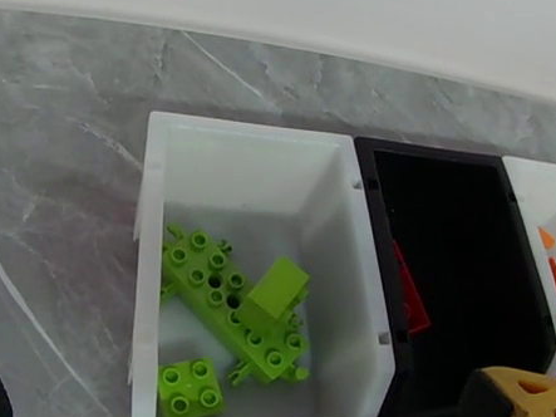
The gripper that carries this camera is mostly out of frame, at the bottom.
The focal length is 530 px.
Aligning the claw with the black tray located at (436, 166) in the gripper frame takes 12.7 cm to the right and 7.6 cm down.
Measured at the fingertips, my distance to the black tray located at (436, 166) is 27.0 cm.
